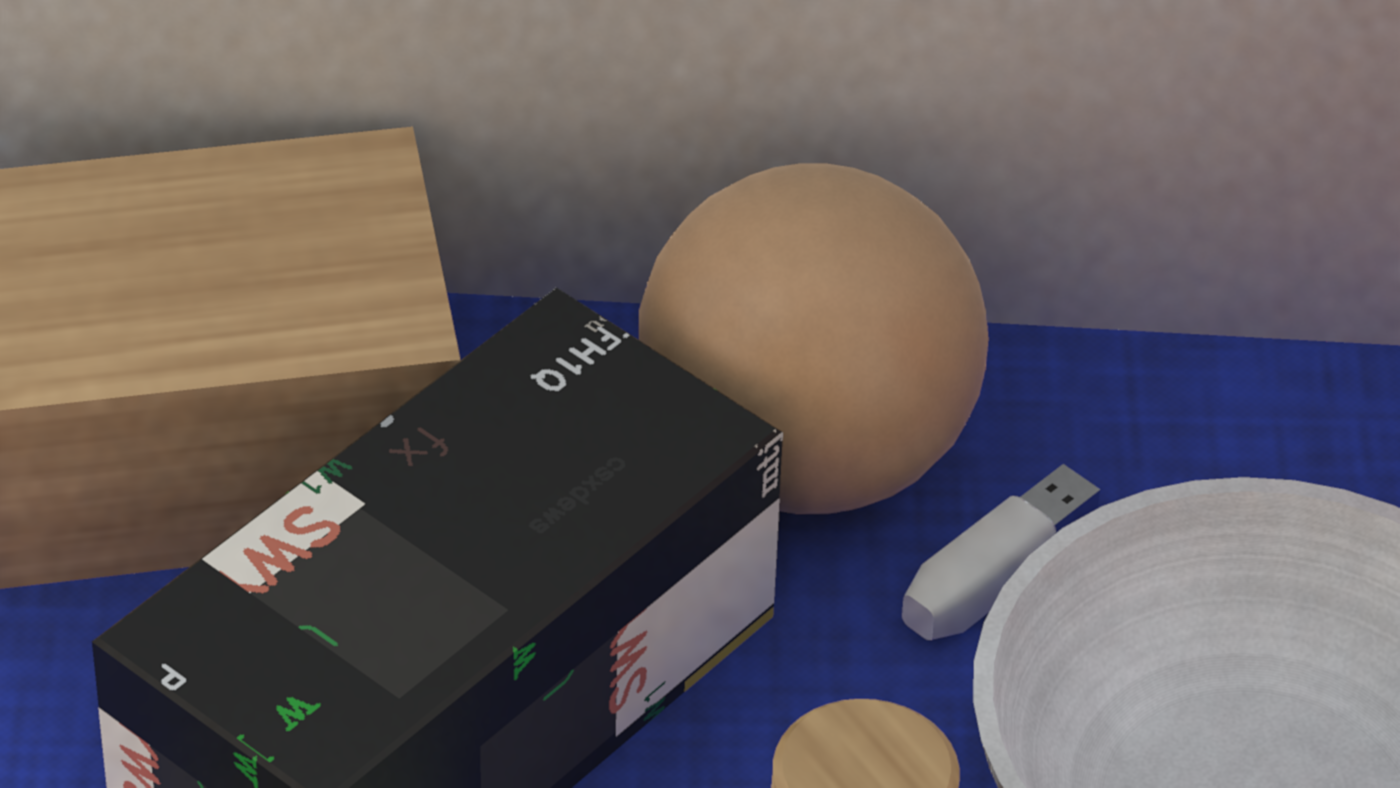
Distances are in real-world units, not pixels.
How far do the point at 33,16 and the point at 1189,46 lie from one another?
0.188 metres

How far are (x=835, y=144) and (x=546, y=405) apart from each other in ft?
0.266

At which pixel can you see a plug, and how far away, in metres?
[992, 554], 0.746 metres

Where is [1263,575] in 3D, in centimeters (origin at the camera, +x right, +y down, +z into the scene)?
(8.9, 2.9, 73.7)

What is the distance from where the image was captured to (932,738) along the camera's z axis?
2.204ft

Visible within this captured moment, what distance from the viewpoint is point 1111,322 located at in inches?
31.39

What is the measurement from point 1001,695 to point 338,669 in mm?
102

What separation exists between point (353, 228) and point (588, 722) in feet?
0.307

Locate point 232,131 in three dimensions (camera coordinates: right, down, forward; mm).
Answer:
(-78, -44, 777)

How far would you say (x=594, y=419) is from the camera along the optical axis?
2.358 feet

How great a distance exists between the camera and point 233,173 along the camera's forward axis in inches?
29.96

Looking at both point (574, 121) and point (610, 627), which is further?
point (574, 121)

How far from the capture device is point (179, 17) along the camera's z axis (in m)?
0.759

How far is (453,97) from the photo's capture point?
2.522ft

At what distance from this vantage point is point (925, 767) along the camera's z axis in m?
0.668

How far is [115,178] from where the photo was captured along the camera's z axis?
2.491 feet

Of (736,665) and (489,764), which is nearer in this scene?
(489,764)
